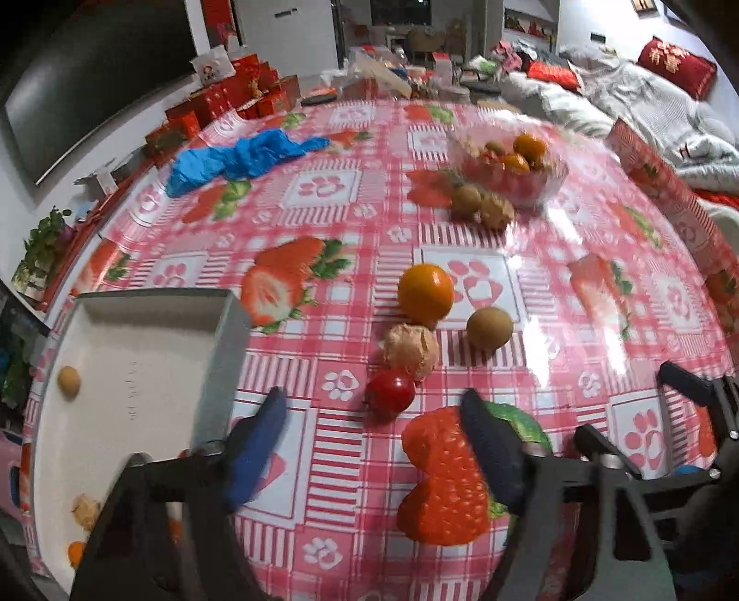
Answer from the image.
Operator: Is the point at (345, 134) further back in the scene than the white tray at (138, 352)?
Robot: yes
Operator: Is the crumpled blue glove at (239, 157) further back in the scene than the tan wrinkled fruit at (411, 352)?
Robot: yes
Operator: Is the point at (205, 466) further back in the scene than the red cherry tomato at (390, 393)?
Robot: no
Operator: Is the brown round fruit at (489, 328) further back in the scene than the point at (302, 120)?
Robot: no
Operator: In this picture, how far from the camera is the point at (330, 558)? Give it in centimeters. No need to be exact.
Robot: 10 cm
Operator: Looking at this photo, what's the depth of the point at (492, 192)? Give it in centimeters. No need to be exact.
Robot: 22 cm
